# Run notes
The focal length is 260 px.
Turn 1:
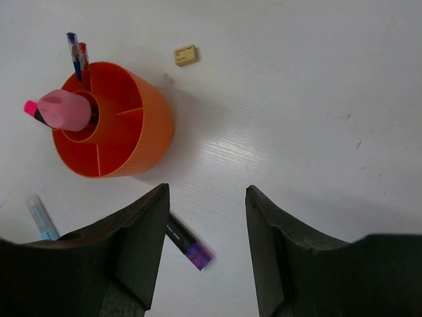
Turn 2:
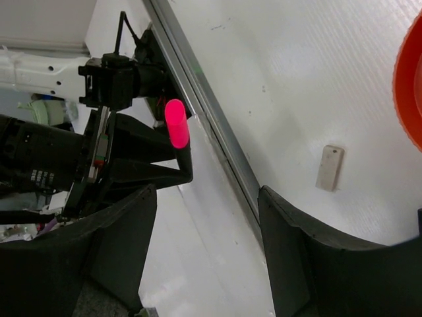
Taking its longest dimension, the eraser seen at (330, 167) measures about 0.055 m.
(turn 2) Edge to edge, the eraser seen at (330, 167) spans 0.023 m.
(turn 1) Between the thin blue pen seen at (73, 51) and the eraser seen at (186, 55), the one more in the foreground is the thin blue pen.
